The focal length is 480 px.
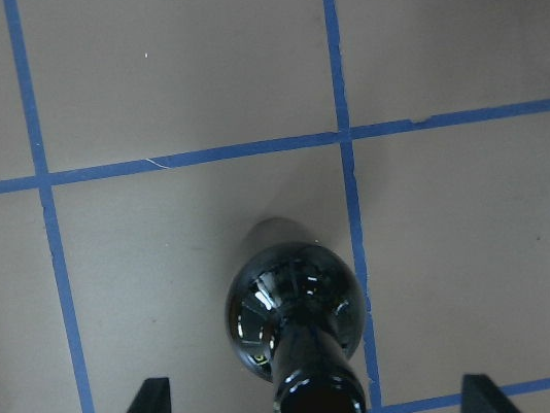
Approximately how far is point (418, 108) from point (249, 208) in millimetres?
158

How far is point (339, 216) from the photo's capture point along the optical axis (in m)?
0.390

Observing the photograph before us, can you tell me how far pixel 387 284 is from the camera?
0.397 meters

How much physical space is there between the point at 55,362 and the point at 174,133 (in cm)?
21.3

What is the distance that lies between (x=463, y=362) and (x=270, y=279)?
0.852 ft

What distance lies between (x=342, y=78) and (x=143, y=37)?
6.22 inches

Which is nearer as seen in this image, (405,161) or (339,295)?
(339,295)

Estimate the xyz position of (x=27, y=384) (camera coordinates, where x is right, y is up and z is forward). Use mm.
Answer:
(-205, -148, 392)

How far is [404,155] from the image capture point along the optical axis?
0.388 m

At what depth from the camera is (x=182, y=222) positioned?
0.386 metres

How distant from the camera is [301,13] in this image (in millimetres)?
375

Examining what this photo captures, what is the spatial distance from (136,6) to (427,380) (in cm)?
38.6

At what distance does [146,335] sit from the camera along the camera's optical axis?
1.291 ft

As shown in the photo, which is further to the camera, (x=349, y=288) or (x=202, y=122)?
(x=202, y=122)

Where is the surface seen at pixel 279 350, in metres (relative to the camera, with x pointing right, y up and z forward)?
(0.002, -0.056, 0.185)

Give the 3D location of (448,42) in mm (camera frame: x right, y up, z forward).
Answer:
(138, 130, 382)

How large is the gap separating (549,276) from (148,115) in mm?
357

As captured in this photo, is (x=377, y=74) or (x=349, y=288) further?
(x=377, y=74)

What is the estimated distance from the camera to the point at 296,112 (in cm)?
38.2

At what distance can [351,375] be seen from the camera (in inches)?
5.85

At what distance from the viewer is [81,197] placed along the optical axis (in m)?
0.381
